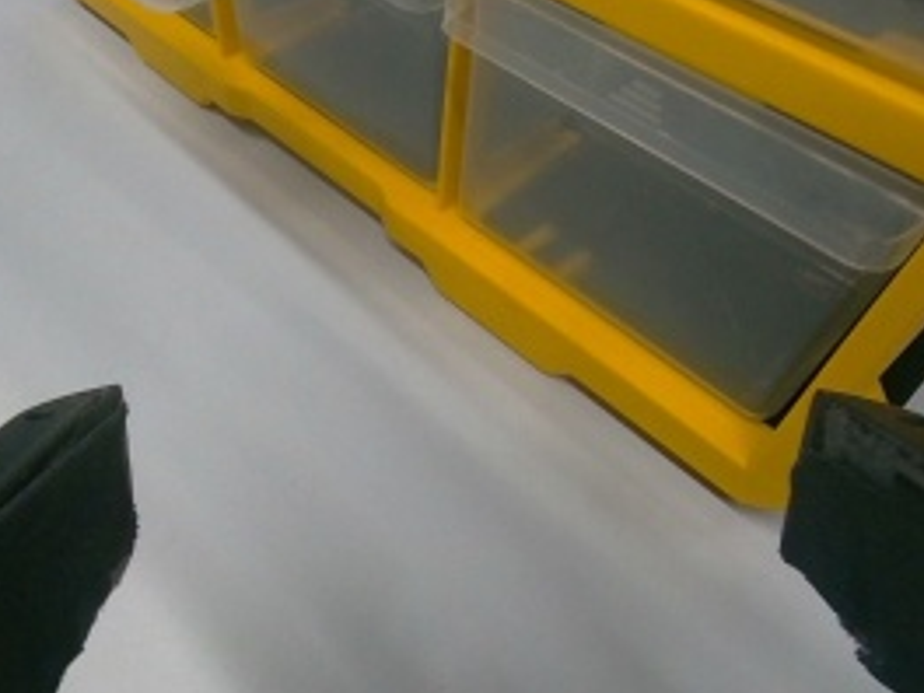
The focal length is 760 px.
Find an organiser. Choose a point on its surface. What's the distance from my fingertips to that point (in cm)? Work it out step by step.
Where the fingertips would meet: pixel (439, 442), depth ≈ 11.2 cm
Organiser: pixel (708, 218), depth ≈ 17.1 cm
Ahead = object depth - fingertip depth = 17.1 - 11.2 = 5.9 cm
Right of the fingertips ≈ 6.6 cm
Down from the fingertips ≈ -4.6 cm
Total distance = √(ahead² + right² + down²) = √(5.9² + 6.6² + (-4.6)²) = 10.0 cm
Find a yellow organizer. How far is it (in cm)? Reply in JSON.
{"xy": [624, 78], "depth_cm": 16.0}
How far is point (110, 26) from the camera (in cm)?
35.7
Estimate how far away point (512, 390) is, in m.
0.237
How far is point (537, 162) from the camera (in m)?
0.204
